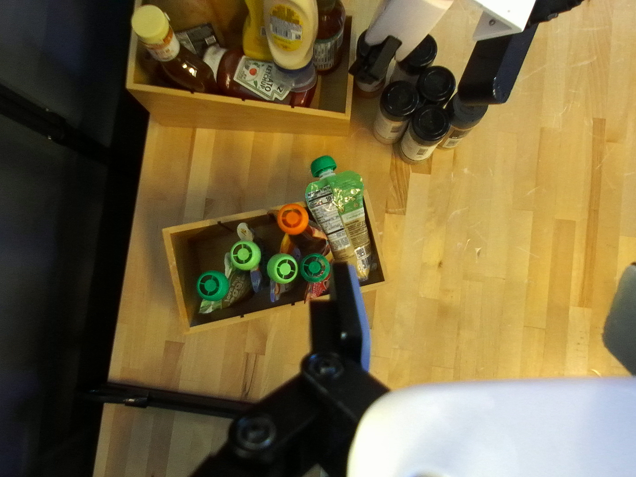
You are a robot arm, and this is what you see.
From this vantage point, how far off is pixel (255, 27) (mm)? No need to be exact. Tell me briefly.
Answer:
Pixel (255, 27) has a depth from the camera of 577 mm.
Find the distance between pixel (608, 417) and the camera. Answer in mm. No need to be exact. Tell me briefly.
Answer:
The camera sees pixel (608, 417) at a depth of 76 mm.
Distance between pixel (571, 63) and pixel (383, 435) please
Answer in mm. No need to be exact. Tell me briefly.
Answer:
The 3D distance between pixel (571, 63) and pixel (383, 435) comes to 742 mm.
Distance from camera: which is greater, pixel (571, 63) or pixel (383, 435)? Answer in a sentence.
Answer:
In terms of distance to the camera, between pixel (571, 63) and pixel (383, 435) the larger belongs to pixel (571, 63).
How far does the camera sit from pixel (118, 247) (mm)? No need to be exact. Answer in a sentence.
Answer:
In this image, the depth of pixel (118, 247) is roughly 937 mm.
